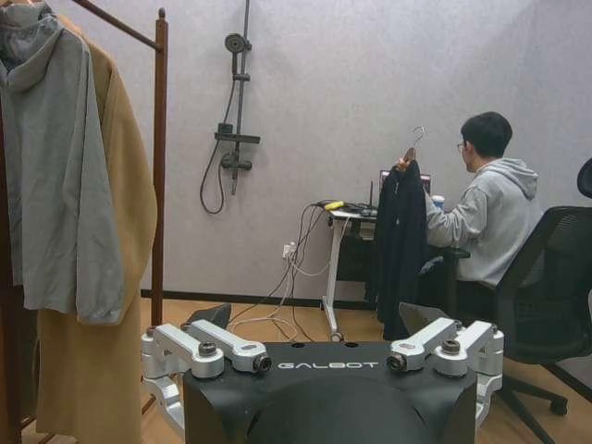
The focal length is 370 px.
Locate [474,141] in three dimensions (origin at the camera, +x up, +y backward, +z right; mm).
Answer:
(370, -1572, 767)

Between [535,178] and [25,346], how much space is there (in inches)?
73.81

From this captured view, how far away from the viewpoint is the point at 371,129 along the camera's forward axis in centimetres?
235.1

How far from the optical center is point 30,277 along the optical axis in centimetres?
81.7

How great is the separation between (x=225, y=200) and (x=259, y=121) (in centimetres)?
54.2

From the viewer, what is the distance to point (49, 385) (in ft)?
3.316

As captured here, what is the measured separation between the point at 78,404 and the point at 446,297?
4.362 ft

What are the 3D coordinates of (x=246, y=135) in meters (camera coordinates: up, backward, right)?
(0.550, -2.184, -0.305)

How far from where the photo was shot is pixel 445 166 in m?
2.430

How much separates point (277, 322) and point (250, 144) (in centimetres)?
112.0

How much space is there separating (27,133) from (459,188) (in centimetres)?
236.5

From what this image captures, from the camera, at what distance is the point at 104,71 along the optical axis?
0.822 metres

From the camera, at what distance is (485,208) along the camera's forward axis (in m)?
1.411

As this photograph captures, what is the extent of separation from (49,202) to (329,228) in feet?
5.882

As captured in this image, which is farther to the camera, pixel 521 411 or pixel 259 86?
pixel 259 86

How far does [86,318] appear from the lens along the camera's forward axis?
2.767ft

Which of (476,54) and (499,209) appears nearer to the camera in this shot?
(499,209)

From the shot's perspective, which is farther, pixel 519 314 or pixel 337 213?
pixel 337 213

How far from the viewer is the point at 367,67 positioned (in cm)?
227.9

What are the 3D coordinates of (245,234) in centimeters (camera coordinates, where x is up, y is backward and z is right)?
(-4.5, -241.0, -34.1)

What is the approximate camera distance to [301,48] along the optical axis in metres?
2.228
